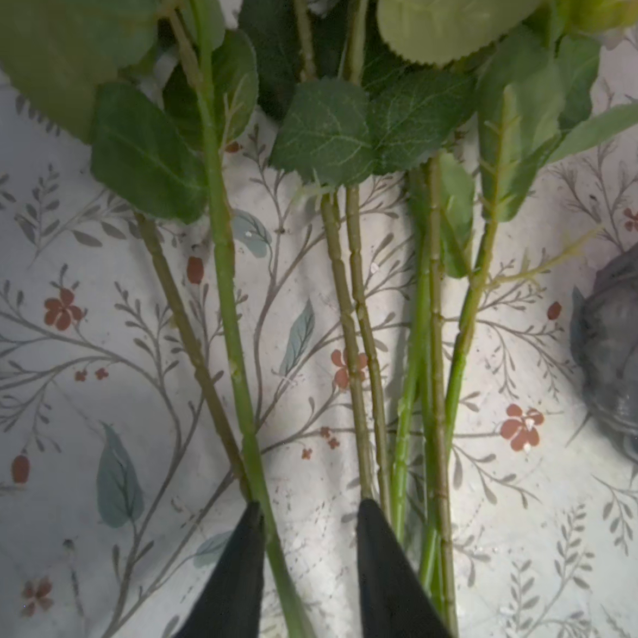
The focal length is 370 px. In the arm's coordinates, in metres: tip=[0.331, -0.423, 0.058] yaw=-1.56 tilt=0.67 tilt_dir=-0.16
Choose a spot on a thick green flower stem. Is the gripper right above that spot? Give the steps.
Thick green flower stem: pixel (231, 324)
Where the gripper would land: (291, 484)
Gap right in the picture ≈ -0.021 m
Gap up in the picture ≈ 0.051 m
Picture right, in the arm's axes = (cos(yaw), sin(yaw)) = (cos(-1.56), sin(-1.56)) = (0.011, -1.000)
Picture up, in the arm's axes = (-sin(yaw), cos(yaw)) = (1.000, 0.011)
Move = gap right * picture right + gap up * picture up = -0.021 * (0.011, -1.000) + 0.051 * (1.000, 0.011) = (0.051, 0.022) m
New position = tip + move = (0.331, -0.423) + (0.051, 0.022) = (0.382, -0.401) m
Distance to move = sqrt(0.051^2 + 0.022^2) = 0.056 m
Lined up (within 0.02 m)? 0.056 >= 0.02, so no
